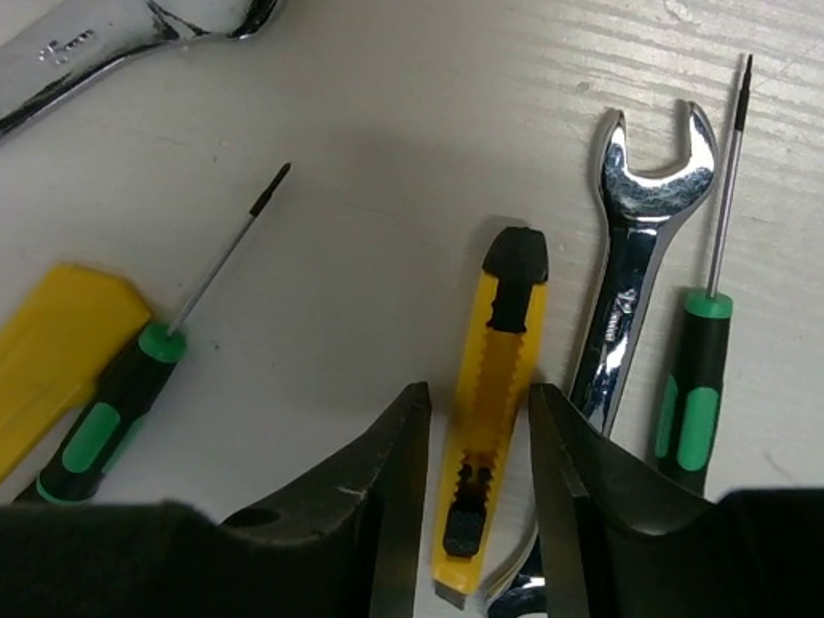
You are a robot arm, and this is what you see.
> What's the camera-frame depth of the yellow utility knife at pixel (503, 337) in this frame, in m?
0.141 m, roughly.
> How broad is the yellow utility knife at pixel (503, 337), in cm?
It's about 1.5 cm across.
